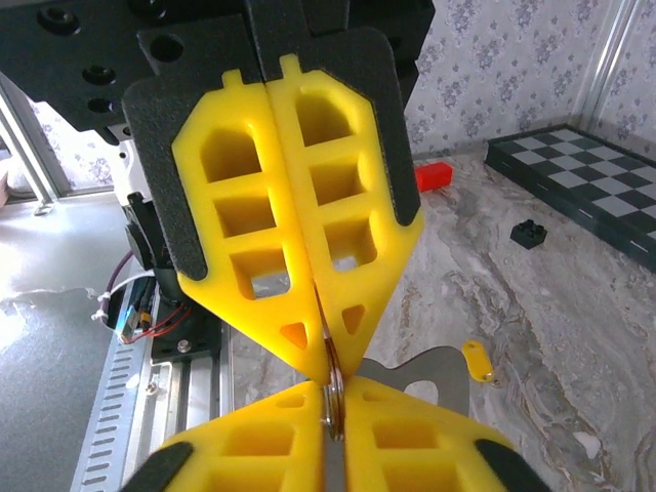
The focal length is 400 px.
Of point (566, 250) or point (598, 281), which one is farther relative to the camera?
point (566, 250)

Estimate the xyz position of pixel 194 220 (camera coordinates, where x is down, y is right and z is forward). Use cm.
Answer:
(-0.5, -2.5, 7.5)

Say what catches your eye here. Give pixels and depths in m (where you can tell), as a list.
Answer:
- thin silvery metal keyring (330, 395)
- keys (478, 361): 0.391 m

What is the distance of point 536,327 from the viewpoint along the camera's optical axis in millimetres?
427

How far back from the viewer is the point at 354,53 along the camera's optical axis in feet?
0.25

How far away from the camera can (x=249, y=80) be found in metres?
0.08

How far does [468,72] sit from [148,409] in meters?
0.72

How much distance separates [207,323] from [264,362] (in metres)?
0.08

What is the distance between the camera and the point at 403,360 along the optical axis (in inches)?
15.83

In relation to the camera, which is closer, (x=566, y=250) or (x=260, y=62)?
(x=260, y=62)

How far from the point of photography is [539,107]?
79.4 cm

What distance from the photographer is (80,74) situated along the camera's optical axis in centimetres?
8.6

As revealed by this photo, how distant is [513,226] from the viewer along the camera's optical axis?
57.0 centimetres

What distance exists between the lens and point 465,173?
0.69 m

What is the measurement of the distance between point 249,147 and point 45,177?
0.74 m

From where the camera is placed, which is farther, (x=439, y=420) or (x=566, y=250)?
(x=566, y=250)

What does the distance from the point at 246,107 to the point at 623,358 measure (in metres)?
0.46

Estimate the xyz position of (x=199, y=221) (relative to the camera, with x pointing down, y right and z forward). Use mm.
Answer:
(-5, -24, 75)
